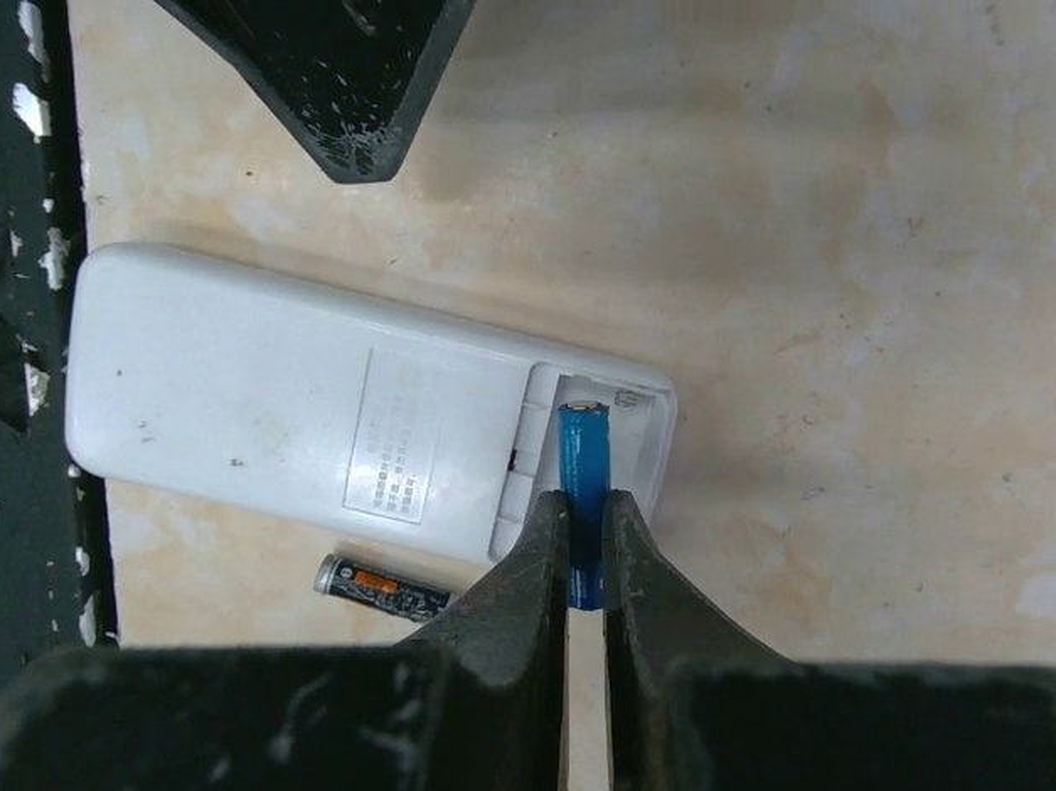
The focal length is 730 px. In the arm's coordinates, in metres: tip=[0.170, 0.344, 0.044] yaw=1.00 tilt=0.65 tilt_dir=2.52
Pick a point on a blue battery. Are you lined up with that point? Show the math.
Blue battery: pixel (583, 416)
Spot straight below the gripper: (589, 463)
Offset right in the image ≈ -0.002 m
Offset up in the image ≈ 0.020 m
Image right, in the arm's axes = (cos(yaw), sin(yaw)) = (cos(1.00), sin(1.00)) = (0.540, 0.841)
Image up, in the arm's axes = (-sin(yaw), cos(yaw)) = (-0.841, 0.540)
Move = offset right * image right + offset up * image up = -0.002 * (0.540, 0.841) + 0.020 * (-0.841, 0.540) = (-0.018, 0.009) m
Goal = tip + move = (0.170, 0.344) + (-0.018, 0.009) = (0.152, 0.353) m
Length of the move = sqrt((-0.018)^2 + 0.009^2) = 0.02012 m
Lined up (within 0.02 m)? 0.02012 >= 0.02, so no
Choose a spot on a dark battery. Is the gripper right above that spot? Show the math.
Dark battery: pixel (346, 579)
Spot straight below the gripper: (589, 463)
Offset right in the image ≈ -0.060 m
Offset up in the image ≈ -0.028 m
Image right, in the arm's axes = (cos(yaw), sin(yaw)) = (cos(1.00), sin(1.00)) = (0.540, 0.841)
Image up, in the arm's axes = (-sin(yaw), cos(yaw)) = (-0.841, 0.540)
Move = offset right * image right + offset up * image up = -0.060 * (0.540, 0.841) + (-0.028) * (-0.841, 0.540) = (-0.009, -0.066) m
Goal = tip + move = (0.170, 0.344) + (-0.009, -0.066) = (0.161, 0.278) m
Length of the move = sqrt((-0.009)^2 + (-0.066)^2) = 0.067 m
Lined up (within 0.02 m)? 0.067 >= 0.02, so no
